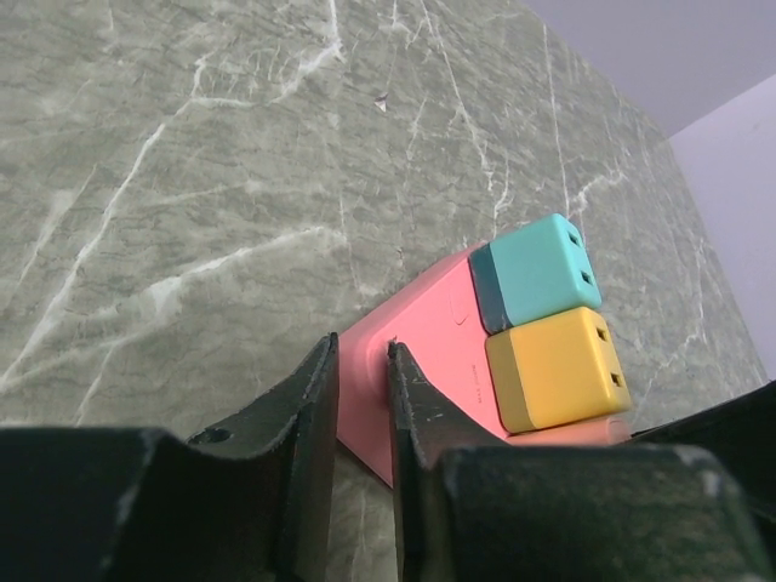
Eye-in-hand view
From this photo, how wide is the teal plug at (540,270)? [centimetres] Roughly is fine. Answer in JSON. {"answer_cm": 5}
From this vantage point, how far off is the power strip at (424,329)? [centimetres] Roughly is fine. Answer in JSON. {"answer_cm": 18}
Let me check the distance from the power strip at (424,329) to the teal plug at (540,270). [centimetres] Roughly is fine. Answer in JSON. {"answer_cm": 6}
